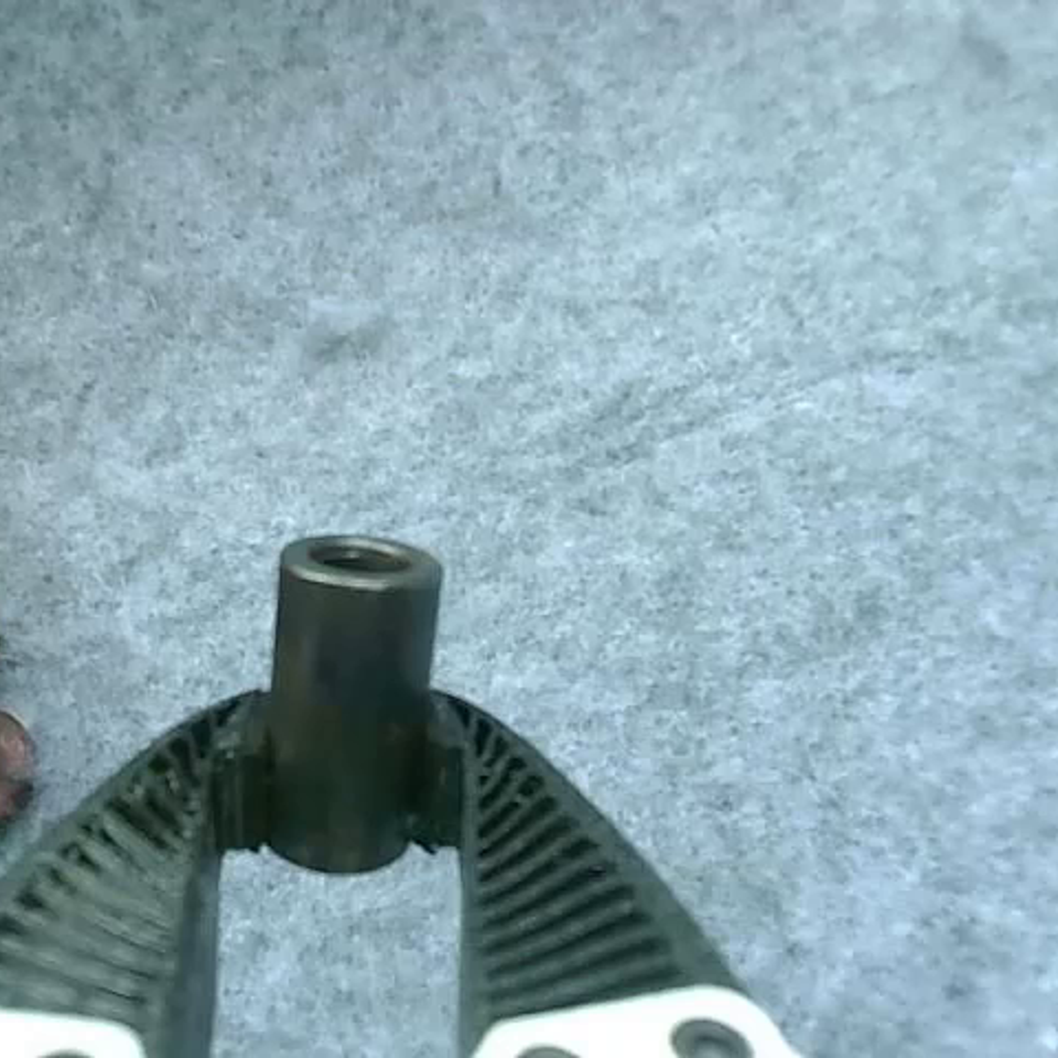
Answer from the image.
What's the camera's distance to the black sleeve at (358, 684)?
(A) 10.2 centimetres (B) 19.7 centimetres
(A) 10.2 centimetres
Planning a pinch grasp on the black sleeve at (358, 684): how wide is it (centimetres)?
1.7 centimetres
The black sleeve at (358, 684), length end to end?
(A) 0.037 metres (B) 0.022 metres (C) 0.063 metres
(A) 0.037 metres
